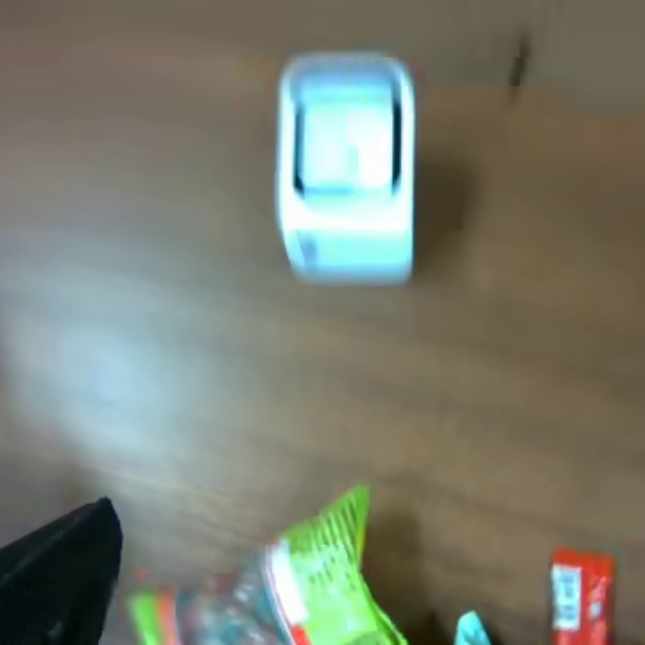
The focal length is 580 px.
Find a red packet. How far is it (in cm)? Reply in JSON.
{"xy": [581, 567], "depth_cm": 34.7}
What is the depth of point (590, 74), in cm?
46.0
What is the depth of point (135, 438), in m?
0.390
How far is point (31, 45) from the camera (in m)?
0.523
